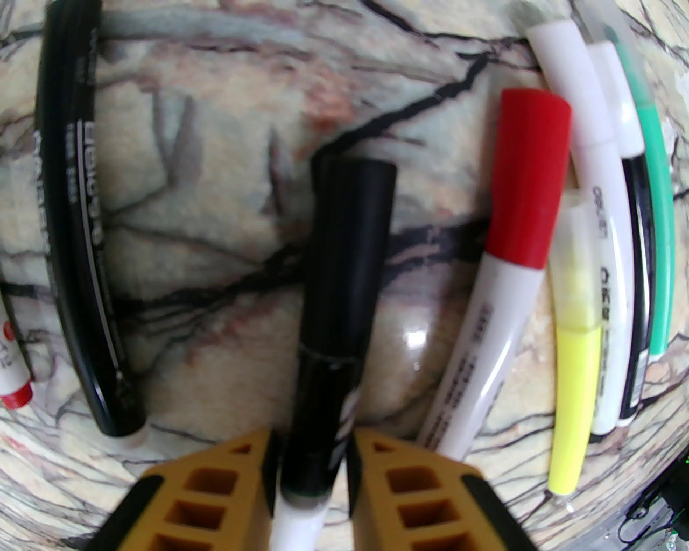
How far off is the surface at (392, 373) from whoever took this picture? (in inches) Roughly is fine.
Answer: 3 in
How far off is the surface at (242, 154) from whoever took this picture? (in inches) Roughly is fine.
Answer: 3 in
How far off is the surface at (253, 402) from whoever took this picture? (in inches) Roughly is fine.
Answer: 3 in
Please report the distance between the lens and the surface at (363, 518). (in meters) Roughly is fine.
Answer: 0.06 m
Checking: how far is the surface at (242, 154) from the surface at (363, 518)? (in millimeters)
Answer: 83 mm
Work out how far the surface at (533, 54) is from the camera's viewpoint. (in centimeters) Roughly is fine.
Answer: 7 cm
